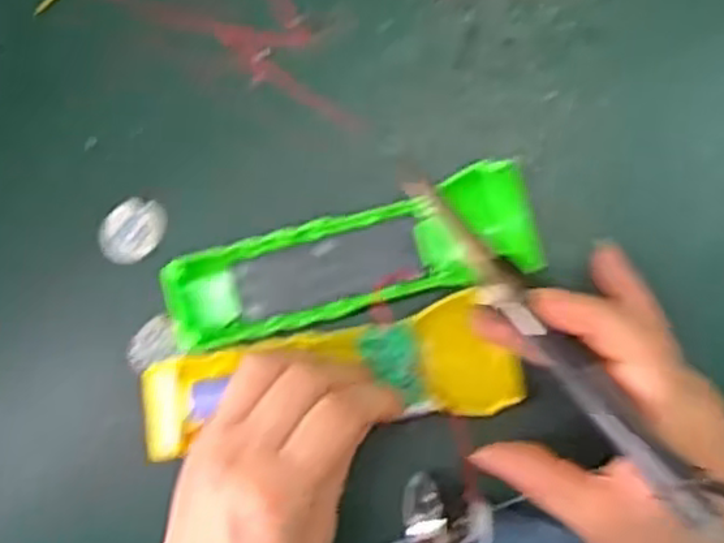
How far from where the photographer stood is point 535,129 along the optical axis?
40.3 centimetres

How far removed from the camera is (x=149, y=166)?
0.426 metres

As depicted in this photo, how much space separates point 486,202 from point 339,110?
8.3 cm

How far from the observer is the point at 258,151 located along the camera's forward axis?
418 mm

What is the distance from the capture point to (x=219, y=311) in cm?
40.2

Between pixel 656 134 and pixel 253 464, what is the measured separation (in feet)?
0.756

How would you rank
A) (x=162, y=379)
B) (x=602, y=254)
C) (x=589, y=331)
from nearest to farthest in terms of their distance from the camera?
(x=589, y=331) → (x=602, y=254) → (x=162, y=379)

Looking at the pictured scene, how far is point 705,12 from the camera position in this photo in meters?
0.399

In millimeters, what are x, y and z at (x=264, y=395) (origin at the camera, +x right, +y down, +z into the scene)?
(-36, 46, 335)

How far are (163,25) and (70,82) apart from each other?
2.10 inches

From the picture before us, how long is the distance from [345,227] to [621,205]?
0.124 m

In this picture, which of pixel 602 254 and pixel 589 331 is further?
pixel 602 254

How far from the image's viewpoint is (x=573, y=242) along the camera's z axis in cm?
39.4

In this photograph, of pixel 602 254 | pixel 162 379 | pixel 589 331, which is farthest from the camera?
pixel 162 379

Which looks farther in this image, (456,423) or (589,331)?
(456,423)

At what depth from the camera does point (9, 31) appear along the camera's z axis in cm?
43.8

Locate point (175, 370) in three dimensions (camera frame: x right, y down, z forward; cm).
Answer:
(-8.5, 4.5, 40.7)

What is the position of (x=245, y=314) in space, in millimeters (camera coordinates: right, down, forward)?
(-53, 19, 403)

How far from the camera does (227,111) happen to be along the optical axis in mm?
421

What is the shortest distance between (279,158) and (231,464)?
154mm

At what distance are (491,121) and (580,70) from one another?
0.047 metres

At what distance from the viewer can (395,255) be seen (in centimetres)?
41.4

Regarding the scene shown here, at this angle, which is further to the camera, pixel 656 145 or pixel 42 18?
pixel 42 18
